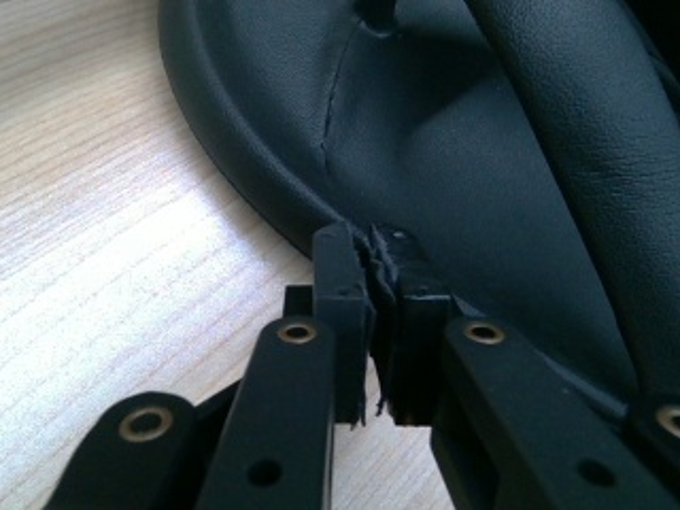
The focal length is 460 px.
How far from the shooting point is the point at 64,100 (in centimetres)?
11.8

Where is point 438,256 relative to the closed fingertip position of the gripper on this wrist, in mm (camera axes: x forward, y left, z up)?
(8, -21, 2)

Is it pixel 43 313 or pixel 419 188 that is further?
pixel 419 188

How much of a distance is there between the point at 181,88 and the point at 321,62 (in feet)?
0.127

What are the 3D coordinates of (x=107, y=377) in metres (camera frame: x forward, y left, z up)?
(0.104, 0.054, -0.028)

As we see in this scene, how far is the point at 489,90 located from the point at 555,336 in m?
0.081

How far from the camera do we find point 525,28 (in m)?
0.087

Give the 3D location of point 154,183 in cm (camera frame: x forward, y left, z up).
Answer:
(11.9, 4.9, 1.9)

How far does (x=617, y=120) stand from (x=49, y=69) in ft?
0.445

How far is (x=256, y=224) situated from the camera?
0.125m

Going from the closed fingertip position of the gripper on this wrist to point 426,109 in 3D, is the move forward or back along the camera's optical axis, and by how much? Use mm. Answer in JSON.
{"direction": "forward", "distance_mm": 25}

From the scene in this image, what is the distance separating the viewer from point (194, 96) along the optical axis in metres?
0.120

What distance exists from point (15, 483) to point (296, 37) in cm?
12.5

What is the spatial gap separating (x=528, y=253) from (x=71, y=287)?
119 millimetres

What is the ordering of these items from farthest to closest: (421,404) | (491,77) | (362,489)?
1. (491,77)
2. (362,489)
3. (421,404)

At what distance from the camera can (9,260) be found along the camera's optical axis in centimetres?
10.4

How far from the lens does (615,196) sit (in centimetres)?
9.2

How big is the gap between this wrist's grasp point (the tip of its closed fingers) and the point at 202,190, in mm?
46

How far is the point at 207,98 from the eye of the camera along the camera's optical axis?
0.370ft

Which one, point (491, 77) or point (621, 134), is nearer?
point (621, 134)

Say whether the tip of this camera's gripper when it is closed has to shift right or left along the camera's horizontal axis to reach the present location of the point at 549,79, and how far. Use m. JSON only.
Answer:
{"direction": "right", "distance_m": 0.036}

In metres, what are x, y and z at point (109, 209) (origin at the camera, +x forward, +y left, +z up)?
(0.114, 0.059, 0.012)

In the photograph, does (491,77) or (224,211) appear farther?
(491,77)

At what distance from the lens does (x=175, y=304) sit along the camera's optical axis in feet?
0.369

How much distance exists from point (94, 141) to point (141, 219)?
2.5 centimetres

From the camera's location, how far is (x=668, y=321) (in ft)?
0.312

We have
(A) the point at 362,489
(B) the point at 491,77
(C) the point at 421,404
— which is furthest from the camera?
(B) the point at 491,77
